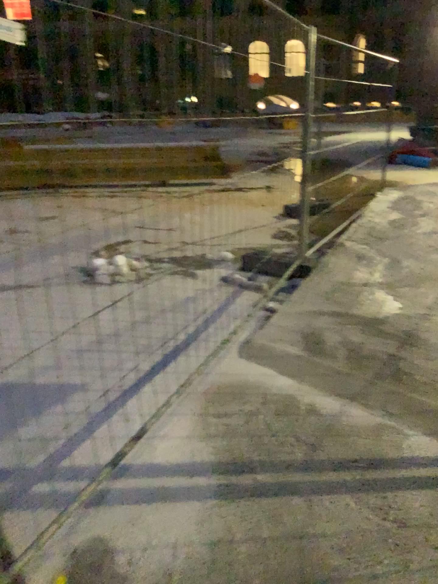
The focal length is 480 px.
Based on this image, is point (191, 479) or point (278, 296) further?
point (278, 296)

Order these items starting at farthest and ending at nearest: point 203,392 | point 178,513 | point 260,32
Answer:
point 260,32, point 203,392, point 178,513

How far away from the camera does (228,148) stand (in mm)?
2555

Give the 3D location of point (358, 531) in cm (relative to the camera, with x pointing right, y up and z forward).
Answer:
(49, -86, 169)

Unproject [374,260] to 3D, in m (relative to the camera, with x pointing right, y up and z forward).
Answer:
(1.37, 0.22, 4.27)

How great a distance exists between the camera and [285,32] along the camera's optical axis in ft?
10.7

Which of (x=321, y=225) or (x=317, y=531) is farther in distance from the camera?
(x=321, y=225)

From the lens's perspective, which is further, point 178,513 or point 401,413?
point 401,413

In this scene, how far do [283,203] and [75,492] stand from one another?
247cm

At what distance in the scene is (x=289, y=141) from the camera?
11.7ft

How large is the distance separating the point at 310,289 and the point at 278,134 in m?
1.19

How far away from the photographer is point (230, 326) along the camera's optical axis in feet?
10.6

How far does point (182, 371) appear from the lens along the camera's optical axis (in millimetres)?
2740

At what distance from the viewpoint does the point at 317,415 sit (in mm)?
2328

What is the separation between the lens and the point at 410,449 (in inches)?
82.1

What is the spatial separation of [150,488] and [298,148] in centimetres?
285

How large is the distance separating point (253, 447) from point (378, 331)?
1.35 metres

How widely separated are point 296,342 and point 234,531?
147cm

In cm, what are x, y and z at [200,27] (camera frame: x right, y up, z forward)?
(-7, 110, 207)

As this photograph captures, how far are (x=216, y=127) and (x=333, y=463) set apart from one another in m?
1.63

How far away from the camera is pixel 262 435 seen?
7.20ft

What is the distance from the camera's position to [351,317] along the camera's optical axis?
3273 millimetres

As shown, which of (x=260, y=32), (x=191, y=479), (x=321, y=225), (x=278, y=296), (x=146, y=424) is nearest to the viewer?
(x=191, y=479)
